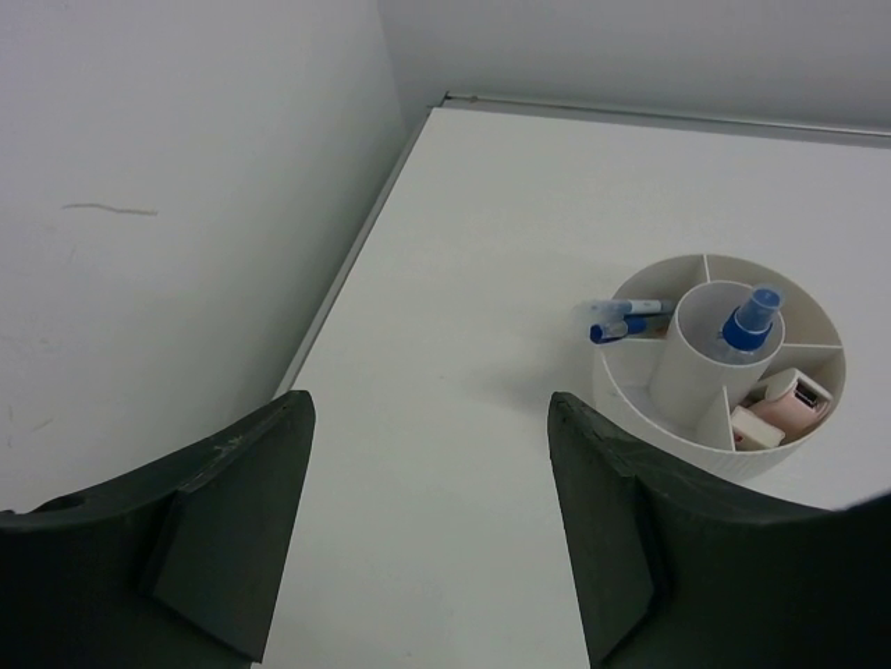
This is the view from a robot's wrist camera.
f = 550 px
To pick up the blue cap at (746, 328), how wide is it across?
I'd say 21 millimeters.
